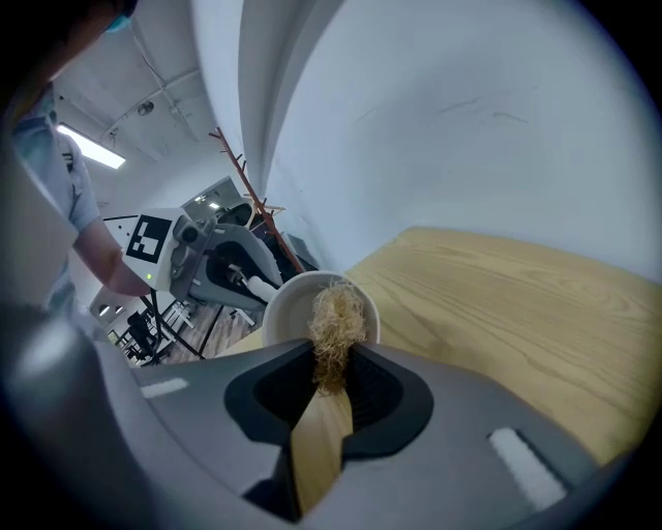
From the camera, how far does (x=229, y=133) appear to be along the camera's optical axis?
0.913m

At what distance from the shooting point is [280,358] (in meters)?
0.069

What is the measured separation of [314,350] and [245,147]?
125.4cm

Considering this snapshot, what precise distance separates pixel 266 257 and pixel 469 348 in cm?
23.3

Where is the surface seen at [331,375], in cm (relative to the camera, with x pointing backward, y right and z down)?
(-9.2, -0.1, 7.6)

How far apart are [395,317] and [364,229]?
457 millimetres

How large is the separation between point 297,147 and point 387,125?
0.505 meters

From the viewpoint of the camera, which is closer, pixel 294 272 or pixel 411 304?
pixel 411 304

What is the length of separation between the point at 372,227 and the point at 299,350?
525 millimetres

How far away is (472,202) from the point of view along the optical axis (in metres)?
0.225

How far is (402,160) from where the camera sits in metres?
0.295

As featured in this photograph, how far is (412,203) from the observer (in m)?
0.348

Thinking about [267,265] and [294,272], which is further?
[294,272]

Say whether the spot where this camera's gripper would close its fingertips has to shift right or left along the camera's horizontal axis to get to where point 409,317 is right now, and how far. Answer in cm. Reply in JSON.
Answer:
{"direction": "right", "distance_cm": 10.4}

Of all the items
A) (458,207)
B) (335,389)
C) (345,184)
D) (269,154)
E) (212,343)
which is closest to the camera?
(335,389)

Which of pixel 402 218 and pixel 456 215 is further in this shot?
pixel 402 218

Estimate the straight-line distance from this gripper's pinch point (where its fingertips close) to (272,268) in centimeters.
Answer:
8.5

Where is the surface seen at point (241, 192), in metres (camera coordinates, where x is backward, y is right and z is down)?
(-2.551, -1.713, -1.326)

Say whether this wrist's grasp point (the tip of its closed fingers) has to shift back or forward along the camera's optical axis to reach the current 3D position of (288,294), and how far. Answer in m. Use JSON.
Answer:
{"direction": "forward", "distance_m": 0.027}

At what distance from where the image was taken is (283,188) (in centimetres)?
116.6

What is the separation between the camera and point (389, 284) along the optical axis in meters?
0.249

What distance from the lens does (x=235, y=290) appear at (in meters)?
0.145

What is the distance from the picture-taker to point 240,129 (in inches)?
24.77

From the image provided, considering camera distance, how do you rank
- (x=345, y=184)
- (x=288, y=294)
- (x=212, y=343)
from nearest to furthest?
1. (x=288, y=294)
2. (x=345, y=184)
3. (x=212, y=343)

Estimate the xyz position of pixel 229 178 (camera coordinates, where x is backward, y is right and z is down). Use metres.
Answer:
(-2.565, -2.066, -1.676)

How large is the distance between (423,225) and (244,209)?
45.23 inches

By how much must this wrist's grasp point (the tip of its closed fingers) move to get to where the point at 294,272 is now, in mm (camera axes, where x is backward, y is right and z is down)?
(-1274, -339, 39)
